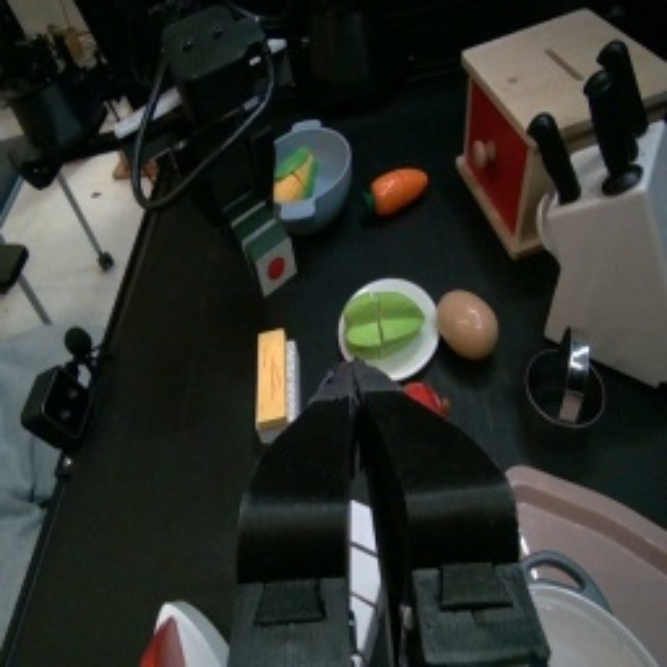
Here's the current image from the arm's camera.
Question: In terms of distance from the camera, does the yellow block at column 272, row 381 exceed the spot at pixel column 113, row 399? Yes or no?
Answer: No

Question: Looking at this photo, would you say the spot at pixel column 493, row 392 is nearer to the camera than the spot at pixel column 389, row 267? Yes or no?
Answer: Yes

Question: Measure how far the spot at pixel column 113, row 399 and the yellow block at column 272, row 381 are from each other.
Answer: 7.5 inches

